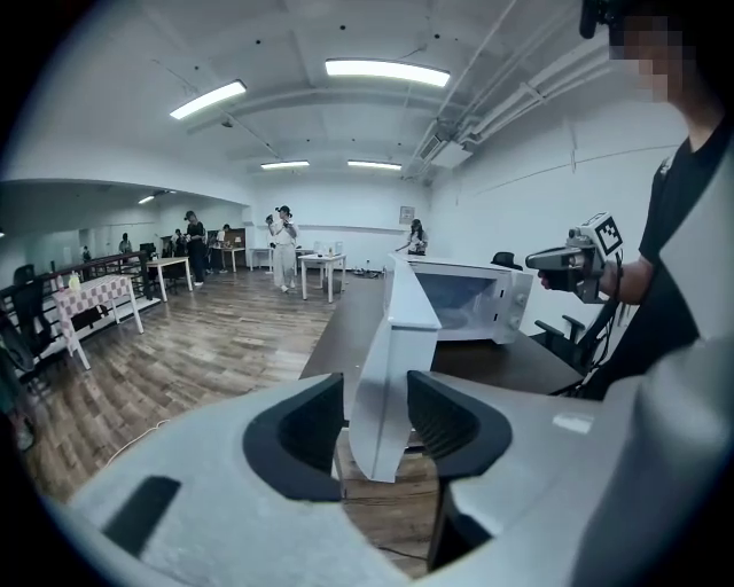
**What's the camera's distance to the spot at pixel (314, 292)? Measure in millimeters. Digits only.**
3418

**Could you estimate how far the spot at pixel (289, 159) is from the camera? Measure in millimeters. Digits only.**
3891

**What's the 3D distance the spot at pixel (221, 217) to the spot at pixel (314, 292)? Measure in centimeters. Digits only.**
437.2

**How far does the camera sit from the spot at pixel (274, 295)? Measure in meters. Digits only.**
3.069

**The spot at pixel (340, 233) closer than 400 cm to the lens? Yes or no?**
no

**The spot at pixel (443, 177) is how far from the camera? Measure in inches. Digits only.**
156.3

